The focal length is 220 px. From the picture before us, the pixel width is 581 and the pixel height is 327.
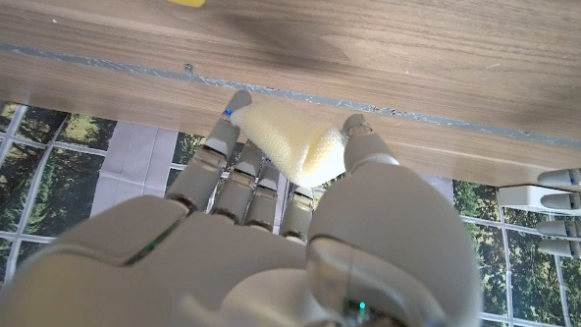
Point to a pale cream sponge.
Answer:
[291, 145]

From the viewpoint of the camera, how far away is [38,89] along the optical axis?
0.437m

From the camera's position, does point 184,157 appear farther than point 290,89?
Yes

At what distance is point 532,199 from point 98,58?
0.853 metres

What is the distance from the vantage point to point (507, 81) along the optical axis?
0.692 feet

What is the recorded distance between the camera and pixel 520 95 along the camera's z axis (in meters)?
0.227

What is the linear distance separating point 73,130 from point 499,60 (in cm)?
80.2

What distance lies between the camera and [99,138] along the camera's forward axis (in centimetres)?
54.8

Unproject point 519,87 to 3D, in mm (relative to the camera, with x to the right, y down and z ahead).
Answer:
(224, -68, 217)

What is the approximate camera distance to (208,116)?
1.381 feet

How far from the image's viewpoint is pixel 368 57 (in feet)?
0.695

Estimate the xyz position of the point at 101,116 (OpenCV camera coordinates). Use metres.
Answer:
(-0.459, -0.105, 0.536)

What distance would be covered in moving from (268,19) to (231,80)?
0.377 ft

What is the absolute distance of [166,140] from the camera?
557 mm

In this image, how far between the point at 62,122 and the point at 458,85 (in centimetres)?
81.3

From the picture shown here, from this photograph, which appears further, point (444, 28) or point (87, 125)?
point (87, 125)

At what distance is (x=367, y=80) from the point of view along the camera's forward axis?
0.797 ft

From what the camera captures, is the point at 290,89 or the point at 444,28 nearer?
the point at 444,28
